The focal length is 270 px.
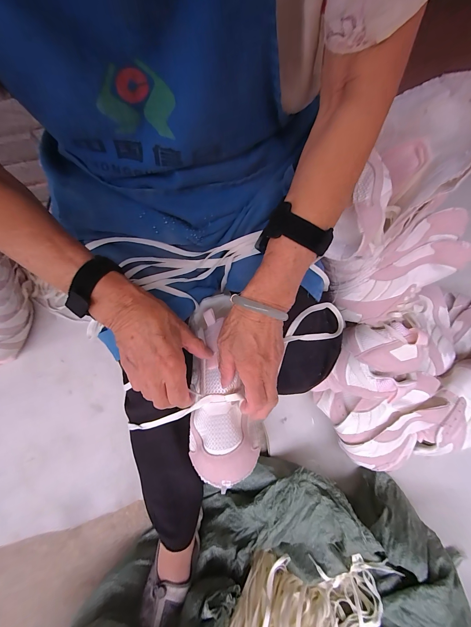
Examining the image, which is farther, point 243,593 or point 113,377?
point 113,377

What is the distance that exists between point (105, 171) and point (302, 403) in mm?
614

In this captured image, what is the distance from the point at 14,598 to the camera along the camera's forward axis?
57.8 cm

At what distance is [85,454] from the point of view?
626 millimetres

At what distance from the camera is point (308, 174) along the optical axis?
0.804 feet

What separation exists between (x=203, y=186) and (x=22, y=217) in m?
0.19

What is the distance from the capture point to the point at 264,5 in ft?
0.57

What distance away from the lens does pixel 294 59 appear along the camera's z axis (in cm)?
22.3

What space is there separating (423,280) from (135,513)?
2.505ft

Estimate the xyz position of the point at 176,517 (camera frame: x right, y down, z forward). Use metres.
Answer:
(-0.110, 0.377, 0.501)

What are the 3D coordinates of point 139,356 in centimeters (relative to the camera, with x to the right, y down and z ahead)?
(-9.7, 4.3, 27.3)

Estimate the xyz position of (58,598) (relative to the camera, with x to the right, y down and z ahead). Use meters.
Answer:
(-0.386, 0.621, 0.589)

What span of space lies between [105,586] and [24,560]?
0.22m

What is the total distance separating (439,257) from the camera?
411 millimetres

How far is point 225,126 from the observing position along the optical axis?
249 millimetres

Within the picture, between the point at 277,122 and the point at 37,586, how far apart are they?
0.97m

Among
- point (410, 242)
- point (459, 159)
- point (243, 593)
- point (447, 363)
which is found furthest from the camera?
point (447, 363)

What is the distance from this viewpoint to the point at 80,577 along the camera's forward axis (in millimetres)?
600

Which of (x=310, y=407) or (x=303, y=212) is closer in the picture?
(x=303, y=212)

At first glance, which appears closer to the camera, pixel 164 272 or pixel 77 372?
pixel 164 272

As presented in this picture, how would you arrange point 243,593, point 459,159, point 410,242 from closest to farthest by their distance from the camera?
point 459,159, point 410,242, point 243,593

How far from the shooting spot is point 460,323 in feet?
2.03

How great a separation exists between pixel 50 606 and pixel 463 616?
853 mm
